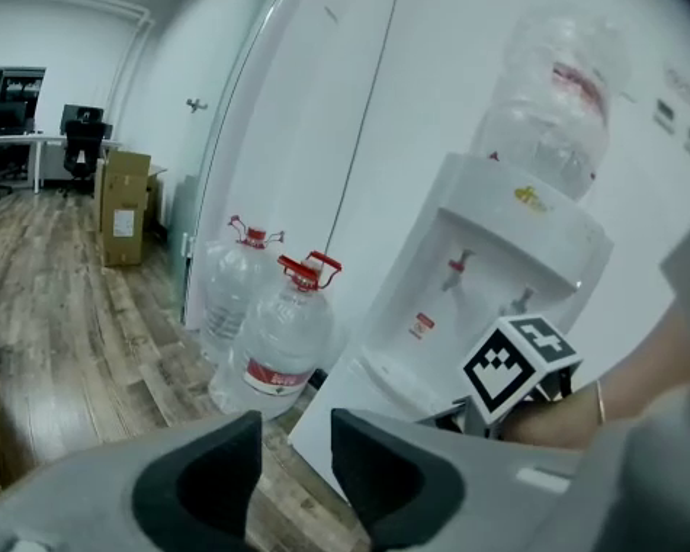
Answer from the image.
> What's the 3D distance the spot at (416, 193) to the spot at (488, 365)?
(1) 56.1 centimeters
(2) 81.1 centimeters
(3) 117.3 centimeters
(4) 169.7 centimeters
(1) 56.1 centimeters
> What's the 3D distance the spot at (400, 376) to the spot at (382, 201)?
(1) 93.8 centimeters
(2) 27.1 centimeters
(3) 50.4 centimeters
(3) 50.4 centimeters
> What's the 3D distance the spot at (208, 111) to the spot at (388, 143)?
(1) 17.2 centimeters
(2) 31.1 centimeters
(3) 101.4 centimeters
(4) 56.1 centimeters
(3) 101.4 centimeters
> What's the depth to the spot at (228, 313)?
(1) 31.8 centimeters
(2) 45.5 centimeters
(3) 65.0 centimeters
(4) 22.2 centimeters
(3) 65.0 centimeters
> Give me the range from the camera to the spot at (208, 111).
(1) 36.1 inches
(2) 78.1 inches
(1) 36.1 inches
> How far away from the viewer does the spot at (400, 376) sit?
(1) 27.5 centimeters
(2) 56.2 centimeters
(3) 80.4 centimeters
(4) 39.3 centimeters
(4) 39.3 centimeters
